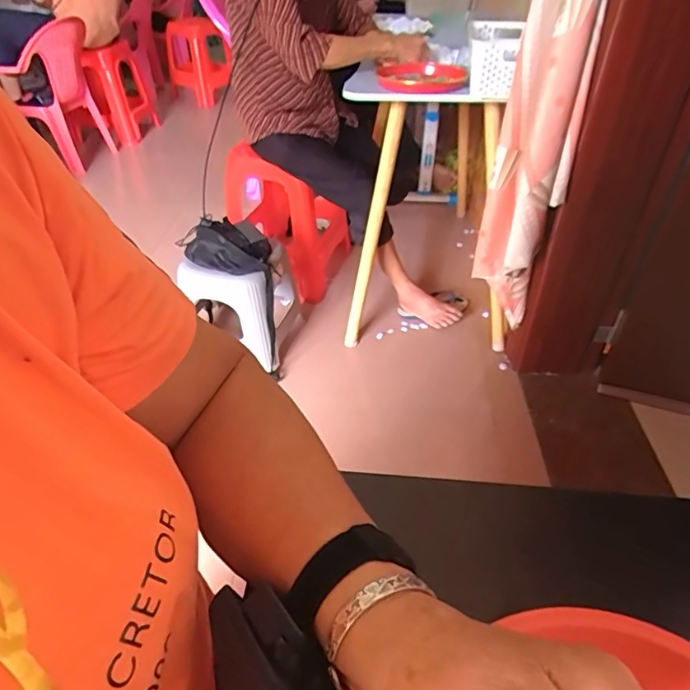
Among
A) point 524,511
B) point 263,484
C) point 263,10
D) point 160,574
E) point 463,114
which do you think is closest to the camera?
point 160,574

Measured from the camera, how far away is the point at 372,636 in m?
0.19

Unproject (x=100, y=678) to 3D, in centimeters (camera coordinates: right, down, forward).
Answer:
(-8.8, 12.0, 18.4)

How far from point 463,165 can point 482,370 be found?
117.2 cm

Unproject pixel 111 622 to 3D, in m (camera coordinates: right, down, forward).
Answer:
(-0.088, 0.104, 0.191)

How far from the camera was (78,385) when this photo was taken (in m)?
0.20

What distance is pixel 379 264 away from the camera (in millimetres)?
1630

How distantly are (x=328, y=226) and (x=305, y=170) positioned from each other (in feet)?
1.83

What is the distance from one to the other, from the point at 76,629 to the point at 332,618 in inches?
3.73

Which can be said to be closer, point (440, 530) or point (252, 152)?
point (440, 530)

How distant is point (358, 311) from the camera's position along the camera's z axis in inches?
60.39

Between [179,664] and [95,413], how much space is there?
114 mm

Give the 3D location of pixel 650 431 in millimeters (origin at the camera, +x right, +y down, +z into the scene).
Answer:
(839, 238, 1394)

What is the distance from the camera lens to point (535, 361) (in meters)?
1.77

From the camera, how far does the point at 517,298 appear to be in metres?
1.38

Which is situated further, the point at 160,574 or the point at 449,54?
the point at 449,54

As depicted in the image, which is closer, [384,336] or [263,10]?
[263,10]

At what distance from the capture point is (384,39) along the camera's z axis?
1246 mm

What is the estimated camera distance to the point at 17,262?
18.9cm

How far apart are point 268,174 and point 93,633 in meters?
1.49

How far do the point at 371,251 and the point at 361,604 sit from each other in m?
1.34

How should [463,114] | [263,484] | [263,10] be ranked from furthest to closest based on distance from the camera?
[463,114] → [263,10] → [263,484]

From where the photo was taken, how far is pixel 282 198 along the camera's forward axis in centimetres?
201.3
